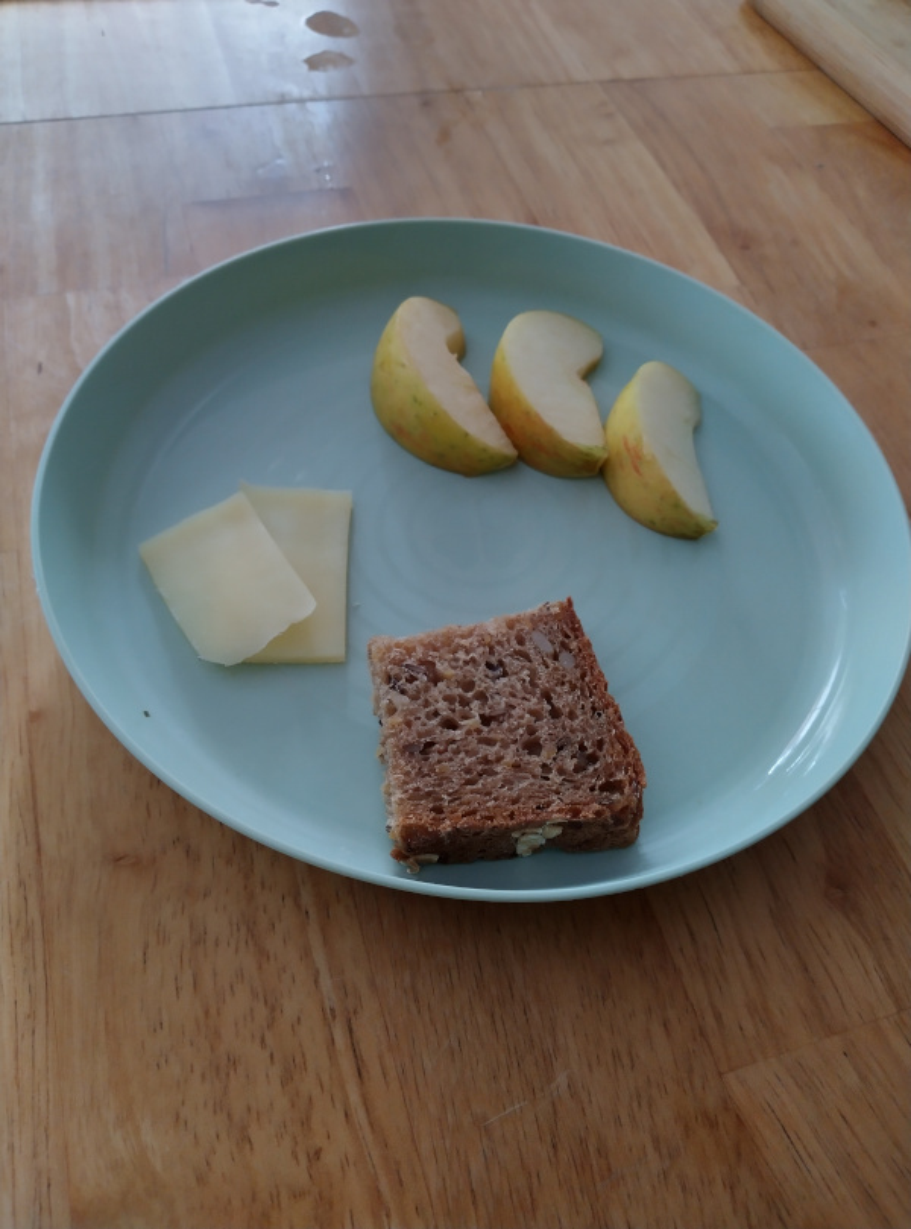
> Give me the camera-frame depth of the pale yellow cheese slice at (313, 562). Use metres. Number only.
0.400
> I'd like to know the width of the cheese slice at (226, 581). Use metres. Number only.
0.042
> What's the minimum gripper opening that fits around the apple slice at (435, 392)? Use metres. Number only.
0.031
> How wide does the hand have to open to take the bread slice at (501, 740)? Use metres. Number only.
0.078
